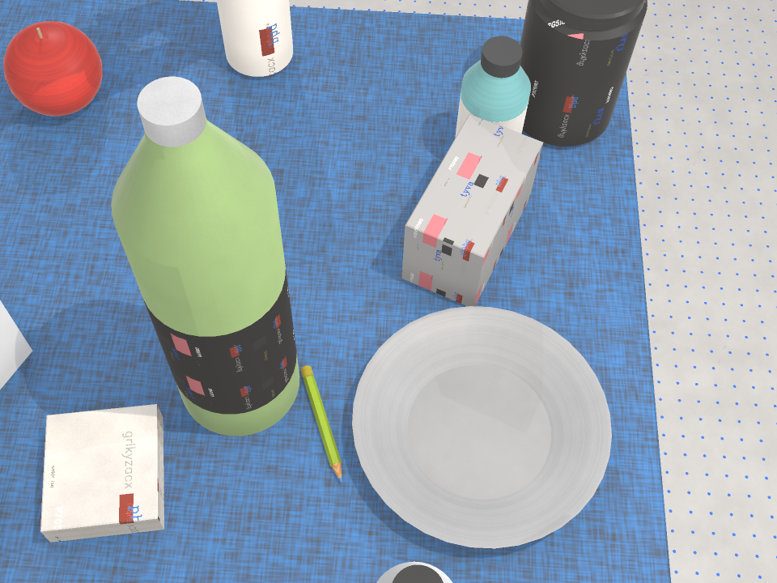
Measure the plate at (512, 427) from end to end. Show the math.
Actual span ≈ 18.2 cm
Edge pixels: (352, 427), (610, 427)
Span in pixels = 610 - 352 = 258 px
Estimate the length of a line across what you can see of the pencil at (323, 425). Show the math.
Actual span ≈ 9.1 cm
Edge pixels: (304, 366), (341, 481)
Span in pixels = √((341 - 304)² + (481 - 366)²) = 121 px
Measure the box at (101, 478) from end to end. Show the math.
Actual span ≈ 8.6 cm
Edge pixels: (101, 409), (102, 536)
Span in pixels = √((102 - 101)² + (536 - 409)²) = 127 px
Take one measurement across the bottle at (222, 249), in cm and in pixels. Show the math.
Actual span ≈ 8.5 cm
Edge pixels: (137, 283), (279, 228)
Span in pixels = √((279 - 137)² + (283 - 228)²) = 152 px
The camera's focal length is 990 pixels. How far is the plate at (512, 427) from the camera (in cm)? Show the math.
Depth = focal length · actual span / span in pixels = 990 · 18.2 / 258 = 69.8 cm
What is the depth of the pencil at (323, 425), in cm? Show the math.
Depth = focal length · actual span / span in pixels = 990 · 9.1 / 121 = 74.5 cm
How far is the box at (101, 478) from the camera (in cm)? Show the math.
Depth = focal length · actual span / span in pixels = 990 · 8.6 / 127 = 67.0 cm
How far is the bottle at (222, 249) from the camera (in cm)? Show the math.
Depth = focal length · actual span / span in pixels = 990 · 8.5 / 152 = 55.4 cm
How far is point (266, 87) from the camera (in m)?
0.88
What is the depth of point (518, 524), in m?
0.67
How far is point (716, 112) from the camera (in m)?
1.84
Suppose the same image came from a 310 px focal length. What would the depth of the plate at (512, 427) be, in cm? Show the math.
Depth = focal length · actual span / span in pixels = 310 · 18.2 / 258 = 21.9 cm
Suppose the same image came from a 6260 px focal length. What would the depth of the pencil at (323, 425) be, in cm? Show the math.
Depth = focal length · actual span / span in pixels = 6260 · 9.1 / 121 = 470.8 cm
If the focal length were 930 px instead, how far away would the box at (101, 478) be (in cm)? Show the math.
Depth = focal length · actual span / span in pixels = 930 · 8.6 / 127 = 63.0 cm
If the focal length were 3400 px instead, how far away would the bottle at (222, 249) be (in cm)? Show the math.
Depth = focal length · actual span / span in pixels = 3400 · 8.5 / 152 = 190.1 cm
